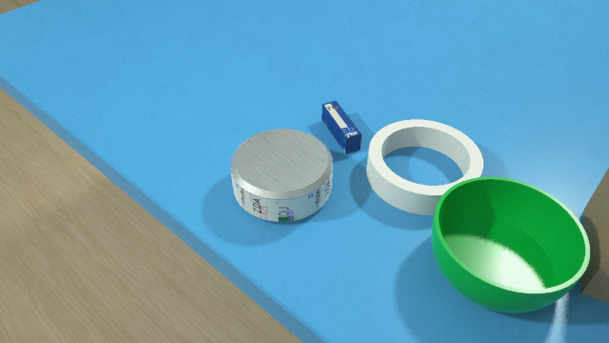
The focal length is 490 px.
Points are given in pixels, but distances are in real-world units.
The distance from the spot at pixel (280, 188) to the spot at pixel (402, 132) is 0.140 m.
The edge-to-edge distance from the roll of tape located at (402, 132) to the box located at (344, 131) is 0.012 m.
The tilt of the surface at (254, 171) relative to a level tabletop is 0°.
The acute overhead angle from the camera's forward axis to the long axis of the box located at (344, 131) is 22°.
